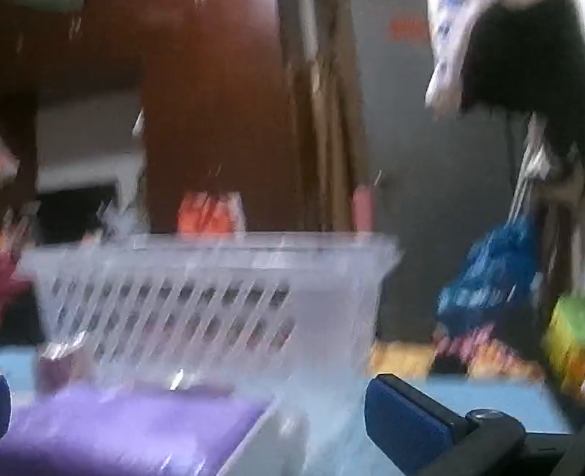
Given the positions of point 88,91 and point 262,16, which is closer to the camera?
point 262,16

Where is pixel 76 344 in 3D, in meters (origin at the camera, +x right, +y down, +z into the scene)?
(-0.153, 0.077, 0.374)

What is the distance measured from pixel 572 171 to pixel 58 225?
272.3cm

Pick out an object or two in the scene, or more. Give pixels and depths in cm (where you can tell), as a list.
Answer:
- white perforated plastic basket (215, 303): 34.0 cm
- light blue table (481, 398)
- purple plastic-wrapped tissue pack (121, 450): 18.6 cm

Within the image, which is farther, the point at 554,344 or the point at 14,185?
the point at 14,185

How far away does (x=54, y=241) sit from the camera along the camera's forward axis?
3053 millimetres

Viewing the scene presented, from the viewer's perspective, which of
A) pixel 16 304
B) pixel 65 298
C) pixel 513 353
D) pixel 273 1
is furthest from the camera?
pixel 273 1

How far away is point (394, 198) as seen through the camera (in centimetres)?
275.2

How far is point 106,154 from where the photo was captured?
3.289 metres

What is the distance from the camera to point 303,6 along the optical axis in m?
3.002

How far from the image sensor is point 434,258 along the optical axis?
272.5 centimetres

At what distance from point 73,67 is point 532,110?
2.409 m

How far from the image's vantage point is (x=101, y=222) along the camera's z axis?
2975 mm

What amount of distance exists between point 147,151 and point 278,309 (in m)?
2.532

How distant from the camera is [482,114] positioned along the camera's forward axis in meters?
2.657

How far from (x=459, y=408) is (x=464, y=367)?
0.845m

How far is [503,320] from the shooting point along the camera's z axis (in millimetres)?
1515

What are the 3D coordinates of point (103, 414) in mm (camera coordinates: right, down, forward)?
(-77, 74, 216)
